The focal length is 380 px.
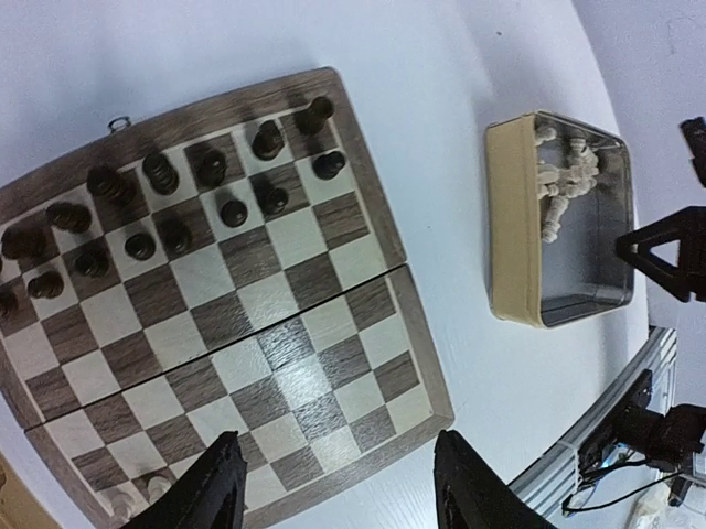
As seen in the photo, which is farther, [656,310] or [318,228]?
[656,310]

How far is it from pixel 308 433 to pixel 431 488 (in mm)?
165

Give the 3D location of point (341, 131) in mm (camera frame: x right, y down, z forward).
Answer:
(-1, -82, 234)

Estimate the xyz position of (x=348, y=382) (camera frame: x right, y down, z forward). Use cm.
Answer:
(0.3, 8.4, 24.3)

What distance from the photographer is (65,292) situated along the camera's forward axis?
6.99 inches

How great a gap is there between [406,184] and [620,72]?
1.336ft

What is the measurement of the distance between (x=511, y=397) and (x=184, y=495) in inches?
13.89

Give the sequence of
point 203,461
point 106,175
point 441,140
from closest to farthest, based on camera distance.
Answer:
point 203,461 < point 106,175 < point 441,140

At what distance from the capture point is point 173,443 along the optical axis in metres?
0.202

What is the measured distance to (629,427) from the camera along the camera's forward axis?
14.88 inches

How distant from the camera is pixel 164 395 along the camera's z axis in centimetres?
20.0

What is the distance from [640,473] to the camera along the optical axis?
49.6cm

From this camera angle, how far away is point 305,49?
0.248 meters

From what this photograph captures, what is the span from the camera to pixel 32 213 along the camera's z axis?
0.551 feet

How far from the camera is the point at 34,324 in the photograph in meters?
0.170

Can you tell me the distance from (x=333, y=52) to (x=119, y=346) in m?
0.250

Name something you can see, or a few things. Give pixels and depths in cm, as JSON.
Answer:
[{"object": "board", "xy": [289, 313], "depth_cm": 22.7}]

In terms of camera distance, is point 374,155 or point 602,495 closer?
point 374,155
